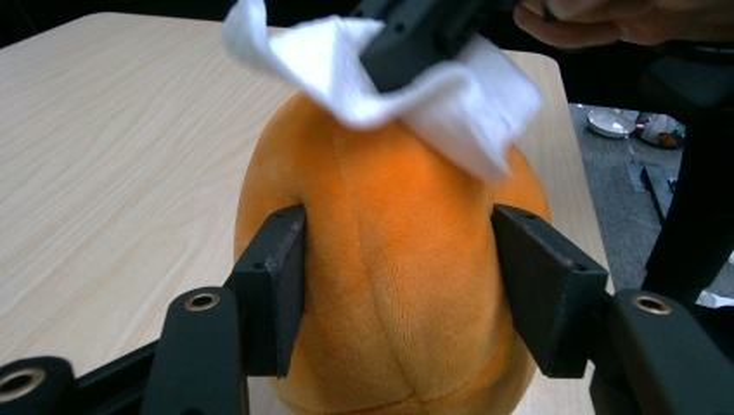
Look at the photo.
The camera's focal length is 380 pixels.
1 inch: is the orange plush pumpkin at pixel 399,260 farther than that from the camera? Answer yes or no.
Yes
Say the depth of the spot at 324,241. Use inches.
About 3 inches
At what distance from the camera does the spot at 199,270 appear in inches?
About 8 inches
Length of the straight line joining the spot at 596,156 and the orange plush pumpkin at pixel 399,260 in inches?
About 62 inches
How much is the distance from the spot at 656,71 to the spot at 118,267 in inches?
About 16 inches
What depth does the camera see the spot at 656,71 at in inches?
About 12 inches
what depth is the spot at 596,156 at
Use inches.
About 55 inches
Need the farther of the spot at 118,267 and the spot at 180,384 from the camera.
The spot at 118,267
